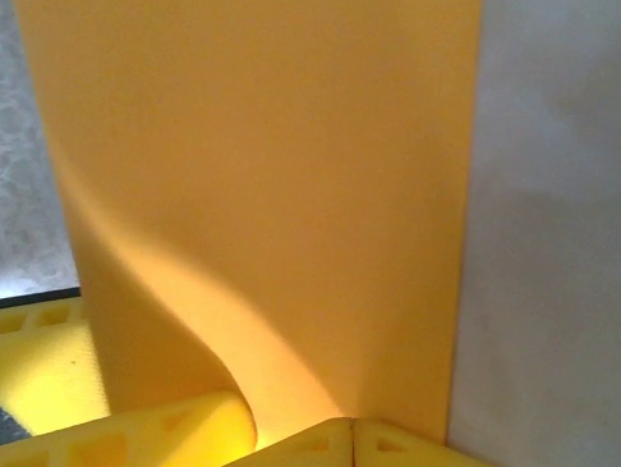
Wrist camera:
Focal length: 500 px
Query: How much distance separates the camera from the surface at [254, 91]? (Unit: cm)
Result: 8 cm or so.
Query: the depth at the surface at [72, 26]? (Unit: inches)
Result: Looks like 4 in.
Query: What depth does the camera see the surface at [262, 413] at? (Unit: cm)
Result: About 11 cm.
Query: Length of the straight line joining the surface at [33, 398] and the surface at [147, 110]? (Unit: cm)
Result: Somewhere around 9 cm.
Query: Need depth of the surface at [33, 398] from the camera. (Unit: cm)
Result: Roughly 13 cm from the viewpoint.
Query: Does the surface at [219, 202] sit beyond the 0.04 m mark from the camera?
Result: yes
